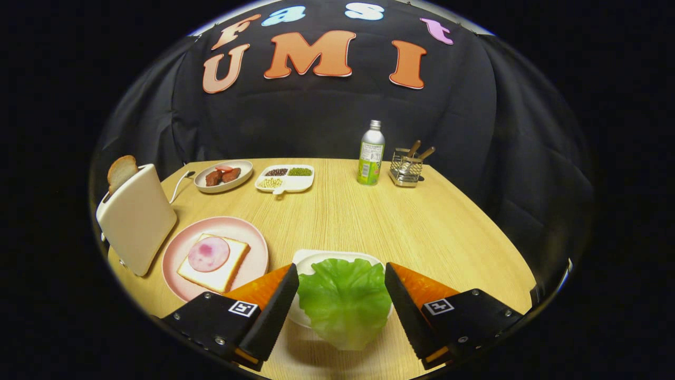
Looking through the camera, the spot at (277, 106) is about 597 millimeters away.
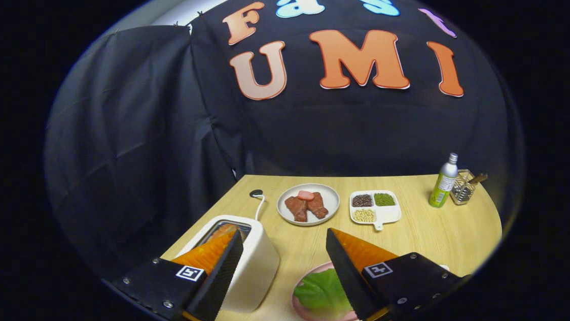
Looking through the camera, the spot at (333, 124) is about 668 millimeters away.
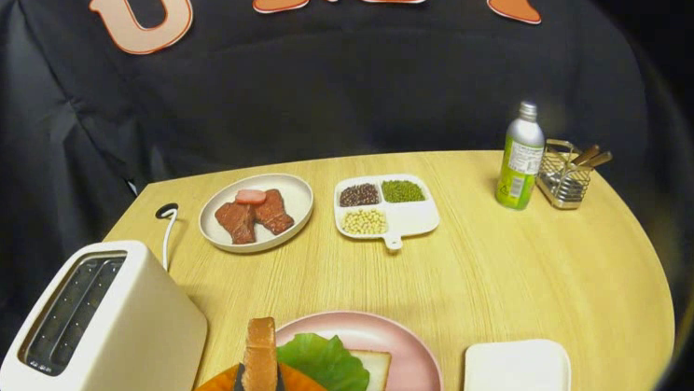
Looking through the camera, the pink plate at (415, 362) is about 251 millimeters away.
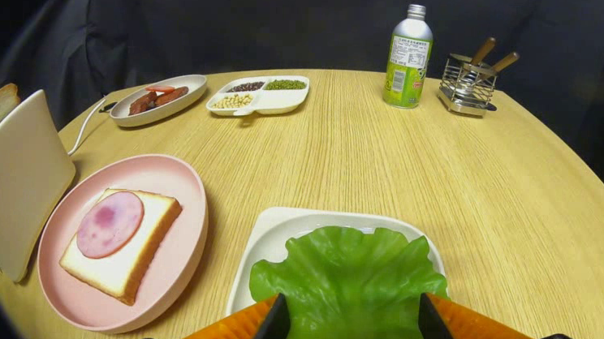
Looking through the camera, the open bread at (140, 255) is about 157 millimeters away.
